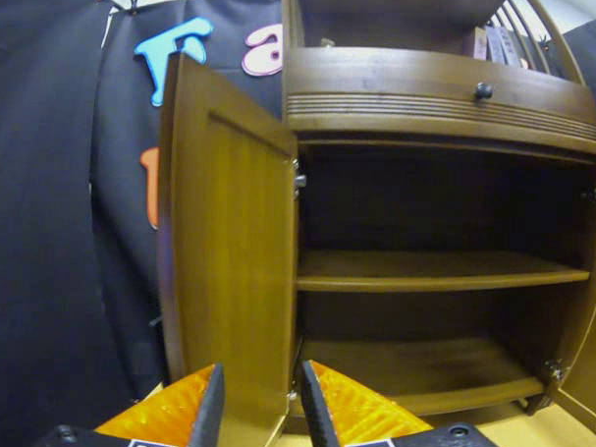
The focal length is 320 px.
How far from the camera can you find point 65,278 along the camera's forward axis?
588 millimetres

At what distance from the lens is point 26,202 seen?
0.491 meters

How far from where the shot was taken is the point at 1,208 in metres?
0.426

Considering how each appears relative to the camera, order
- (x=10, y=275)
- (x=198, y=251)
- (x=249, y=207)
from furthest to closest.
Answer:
(x=10, y=275) > (x=249, y=207) > (x=198, y=251)

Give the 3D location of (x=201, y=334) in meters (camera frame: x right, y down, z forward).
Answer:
(-0.055, 0.074, 0.166)

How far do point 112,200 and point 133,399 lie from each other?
2.361 feet

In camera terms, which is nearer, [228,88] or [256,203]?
[228,88]

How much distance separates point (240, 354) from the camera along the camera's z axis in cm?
22.8

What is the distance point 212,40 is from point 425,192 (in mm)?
774

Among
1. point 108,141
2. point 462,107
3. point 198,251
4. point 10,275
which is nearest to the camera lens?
point 198,251

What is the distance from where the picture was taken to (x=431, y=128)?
35.7 centimetres

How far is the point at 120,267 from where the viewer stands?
78.5 centimetres

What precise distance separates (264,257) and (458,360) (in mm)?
595

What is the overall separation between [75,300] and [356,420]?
783 millimetres

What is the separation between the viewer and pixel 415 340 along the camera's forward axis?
0.715m

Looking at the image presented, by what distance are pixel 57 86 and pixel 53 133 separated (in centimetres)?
14.6

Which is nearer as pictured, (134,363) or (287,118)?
(287,118)

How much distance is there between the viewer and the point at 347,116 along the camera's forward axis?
14.42 inches

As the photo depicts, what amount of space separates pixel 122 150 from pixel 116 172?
70mm

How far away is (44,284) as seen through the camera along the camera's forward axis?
52.8cm

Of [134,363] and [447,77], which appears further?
[134,363]

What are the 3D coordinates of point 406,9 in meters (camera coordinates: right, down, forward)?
(0.295, -0.624, 0.596)

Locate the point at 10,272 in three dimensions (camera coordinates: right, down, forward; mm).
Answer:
(-593, 116, 440)
